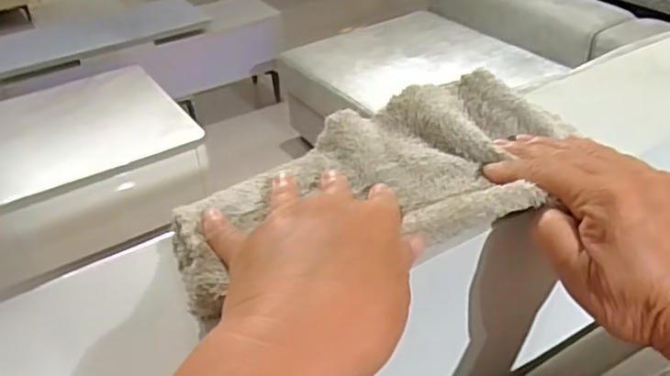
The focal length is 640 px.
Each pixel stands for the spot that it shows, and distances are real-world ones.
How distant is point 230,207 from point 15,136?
190.3 cm

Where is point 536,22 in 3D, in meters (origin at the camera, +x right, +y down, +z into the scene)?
(0.775, -0.637, 2.462)

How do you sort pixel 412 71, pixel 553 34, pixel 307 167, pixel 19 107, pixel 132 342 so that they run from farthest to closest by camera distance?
pixel 553 34, pixel 412 71, pixel 19 107, pixel 307 167, pixel 132 342

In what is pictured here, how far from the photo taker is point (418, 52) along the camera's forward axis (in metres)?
2.48

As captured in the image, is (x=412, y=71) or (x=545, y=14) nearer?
(x=412, y=71)

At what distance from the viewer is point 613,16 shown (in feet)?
7.62

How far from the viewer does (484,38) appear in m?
2.48

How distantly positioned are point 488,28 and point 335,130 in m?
2.33

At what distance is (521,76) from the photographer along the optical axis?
2.24 meters

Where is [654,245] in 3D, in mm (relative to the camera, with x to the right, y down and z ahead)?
(149, 27, 299)

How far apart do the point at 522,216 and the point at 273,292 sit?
16.0 centimetres

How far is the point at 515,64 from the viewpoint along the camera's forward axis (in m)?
2.28

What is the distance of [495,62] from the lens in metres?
2.30

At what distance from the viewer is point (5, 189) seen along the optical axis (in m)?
1.99

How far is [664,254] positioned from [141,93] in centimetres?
200.7

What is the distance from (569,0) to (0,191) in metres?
2.12

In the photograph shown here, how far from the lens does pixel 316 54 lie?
2.35 meters

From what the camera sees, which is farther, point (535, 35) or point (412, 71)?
point (535, 35)

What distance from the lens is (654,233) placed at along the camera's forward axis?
0.990 ft

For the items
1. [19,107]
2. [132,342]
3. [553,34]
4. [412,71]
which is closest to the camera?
[132,342]

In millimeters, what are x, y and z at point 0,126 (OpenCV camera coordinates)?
(-1037, -192, 1984)

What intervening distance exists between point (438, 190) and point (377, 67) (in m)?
1.95
